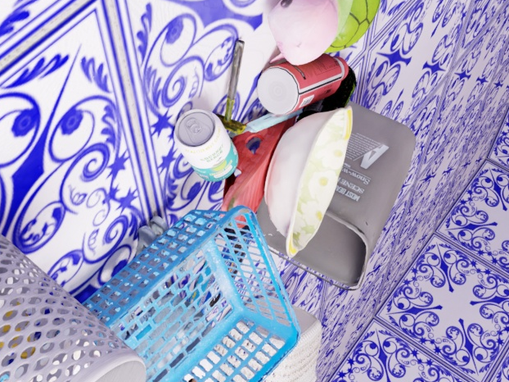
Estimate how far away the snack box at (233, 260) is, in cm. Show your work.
Opposite edges: (217, 233), (254, 307)
Real size across the view ≈ 12.6 cm
Size in the image = sqrt((254 - 217)^2 + (307 - 233)^2) = 83 px
Focal length ≈ 750 px
Distance from the camera = focal length * real size / size in the image = 750 * 12.6 / 83 = 113.9 cm
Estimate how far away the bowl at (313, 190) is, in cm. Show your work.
Opposite edges: (337, 109), (290, 258)
Real size across the view ≈ 20.0 cm
Size in the image = sqrt((337 - 290)^2 + (258 - 109)^2) = 156 px
Distance from the camera = focal length * real size / size in the image = 750 * 20.0 / 156 = 96.2 cm
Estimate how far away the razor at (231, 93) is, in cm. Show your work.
Opposite edges: (236, 40), (237, 134)
Real size across the view ≈ 10.6 cm
Size in the image = sqrt((237 - 236)^2 + (134 - 40)^2) = 94 px
Distance from the camera = focal length * real size / size in the image = 750 * 10.6 / 94 = 84.6 cm
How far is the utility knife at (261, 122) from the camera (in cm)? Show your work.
Opposite edges: (233, 136), (300, 109)
Real size across the view ≈ 8.9 cm
Size in the image = sqrt((300 - 233)^2 + (136 - 109)^2) = 72 px
Distance from the camera = focal length * real size / size in the image = 750 * 8.9 / 72 = 92.7 cm
